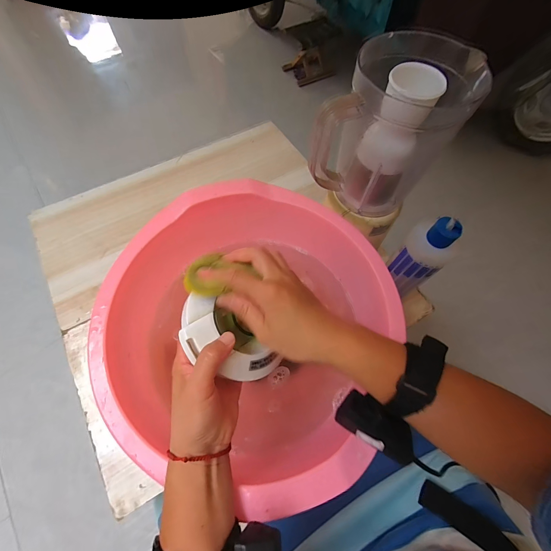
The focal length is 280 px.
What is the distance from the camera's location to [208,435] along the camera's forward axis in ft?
0.809

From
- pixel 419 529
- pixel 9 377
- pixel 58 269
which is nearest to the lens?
pixel 419 529

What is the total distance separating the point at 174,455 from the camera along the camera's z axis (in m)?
0.245

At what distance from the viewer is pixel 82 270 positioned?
0.550 meters

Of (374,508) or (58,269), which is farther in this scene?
(58,269)

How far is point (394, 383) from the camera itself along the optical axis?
23.7 centimetres

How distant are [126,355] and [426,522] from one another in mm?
435

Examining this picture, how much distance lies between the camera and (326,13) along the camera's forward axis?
5.126ft

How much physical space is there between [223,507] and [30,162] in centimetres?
184.4

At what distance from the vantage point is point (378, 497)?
1.286 ft

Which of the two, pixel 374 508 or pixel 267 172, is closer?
pixel 374 508

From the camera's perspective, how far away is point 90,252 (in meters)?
0.568

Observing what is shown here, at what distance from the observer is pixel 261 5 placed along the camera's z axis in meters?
1.870

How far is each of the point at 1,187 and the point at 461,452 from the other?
2.015 meters

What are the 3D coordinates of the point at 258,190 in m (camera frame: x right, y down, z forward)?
(-0.025, -0.127, 0.425)

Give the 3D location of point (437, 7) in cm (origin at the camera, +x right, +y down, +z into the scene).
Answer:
(78.4, -129.2, 137.4)

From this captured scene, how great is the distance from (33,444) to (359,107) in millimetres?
1311

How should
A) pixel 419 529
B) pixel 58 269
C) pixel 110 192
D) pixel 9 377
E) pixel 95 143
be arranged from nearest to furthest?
pixel 419 529 < pixel 58 269 < pixel 110 192 < pixel 9 377 < pixel 95 143

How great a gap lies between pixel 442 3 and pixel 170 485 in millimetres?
2043

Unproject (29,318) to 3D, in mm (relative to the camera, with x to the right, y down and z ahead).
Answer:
(-942, 165, 1092)

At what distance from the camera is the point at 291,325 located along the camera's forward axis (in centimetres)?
25.6

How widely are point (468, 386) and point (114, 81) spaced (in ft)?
7.451

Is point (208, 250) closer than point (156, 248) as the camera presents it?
No
